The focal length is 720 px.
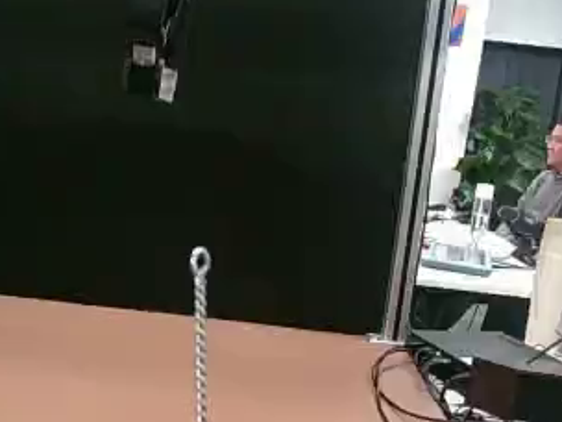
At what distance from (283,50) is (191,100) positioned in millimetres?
191

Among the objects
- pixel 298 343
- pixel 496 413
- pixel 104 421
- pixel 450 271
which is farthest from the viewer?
pixel 450 271

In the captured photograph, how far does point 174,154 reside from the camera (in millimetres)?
1338

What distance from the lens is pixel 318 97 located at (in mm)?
1320

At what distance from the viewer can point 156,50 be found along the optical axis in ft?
1.915

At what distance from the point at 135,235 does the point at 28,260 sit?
0.714 feet

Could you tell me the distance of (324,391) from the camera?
1073mm

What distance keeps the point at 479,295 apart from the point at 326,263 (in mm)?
831

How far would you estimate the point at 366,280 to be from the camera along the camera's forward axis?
136.0cm

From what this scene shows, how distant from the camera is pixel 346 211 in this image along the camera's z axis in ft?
4.416

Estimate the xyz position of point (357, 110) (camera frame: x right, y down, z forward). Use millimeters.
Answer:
(137, -181, 1321)

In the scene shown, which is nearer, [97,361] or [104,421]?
[104,421]

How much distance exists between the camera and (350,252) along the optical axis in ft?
4.444

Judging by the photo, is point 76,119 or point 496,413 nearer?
point 496,413

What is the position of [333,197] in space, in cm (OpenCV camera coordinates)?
(9.6, -2.4, 134.3)

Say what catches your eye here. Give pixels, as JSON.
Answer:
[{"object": "thin twisted-wire test tube brush", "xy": [200, 358]}]

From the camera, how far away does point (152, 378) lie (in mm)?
1044

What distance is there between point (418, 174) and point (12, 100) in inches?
30.24
